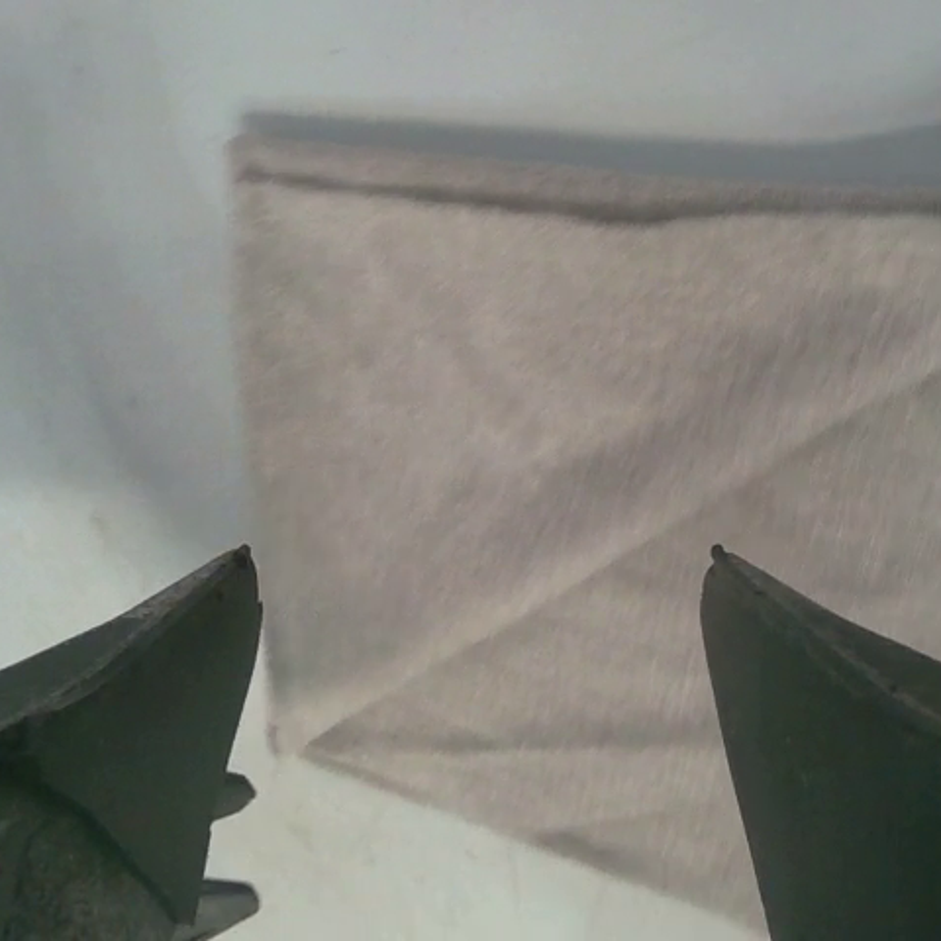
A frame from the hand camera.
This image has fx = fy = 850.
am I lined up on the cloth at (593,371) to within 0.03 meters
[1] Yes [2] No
2
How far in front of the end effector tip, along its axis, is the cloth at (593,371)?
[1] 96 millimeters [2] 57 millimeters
1
